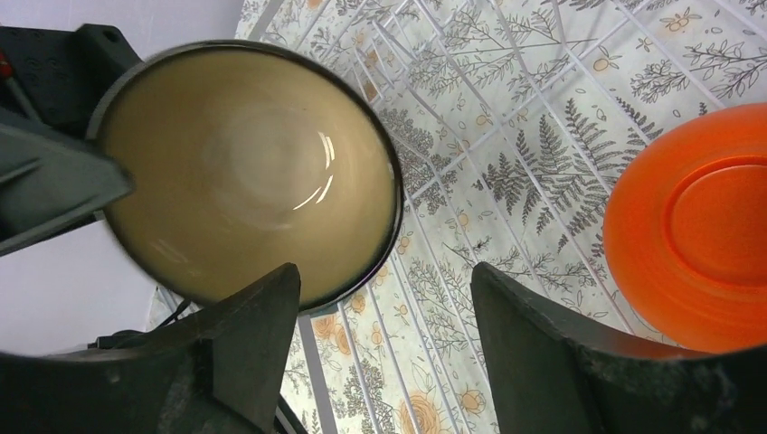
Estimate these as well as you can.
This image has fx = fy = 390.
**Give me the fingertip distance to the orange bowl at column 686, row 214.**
0.116 metres

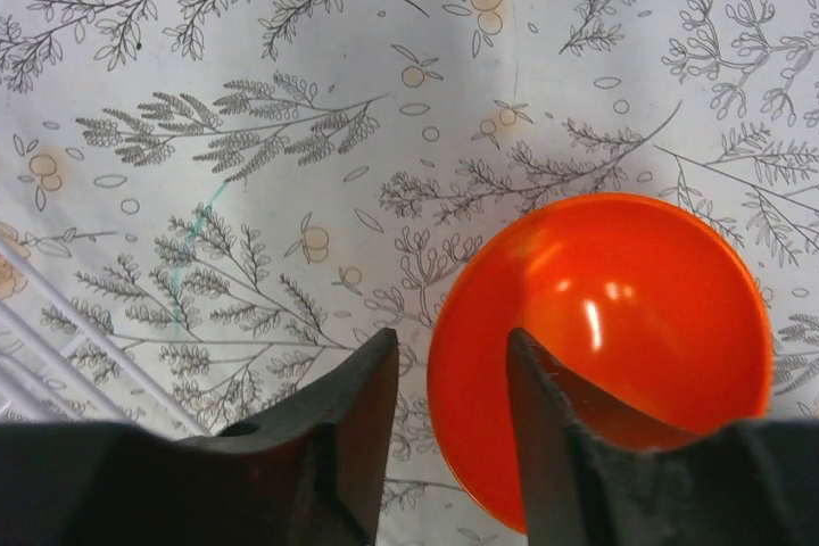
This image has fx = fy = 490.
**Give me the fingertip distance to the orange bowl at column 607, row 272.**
0.063 metres

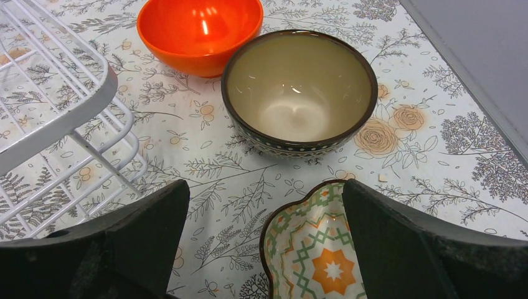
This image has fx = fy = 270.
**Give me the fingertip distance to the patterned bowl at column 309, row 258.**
0.071 metres

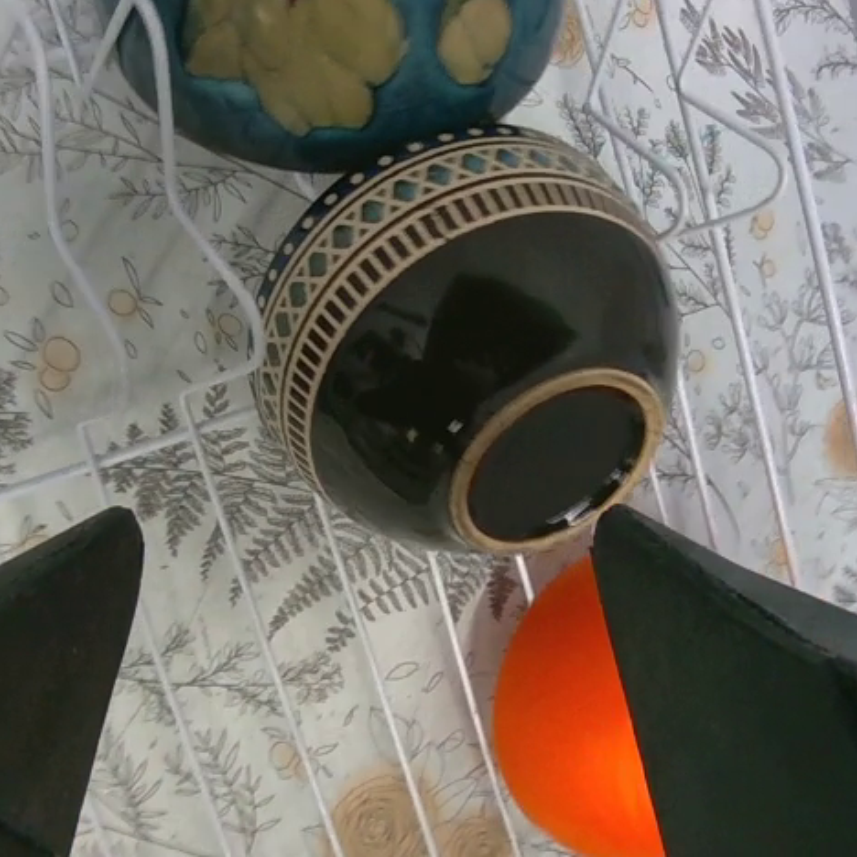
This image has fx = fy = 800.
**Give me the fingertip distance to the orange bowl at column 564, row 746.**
0.122 metres

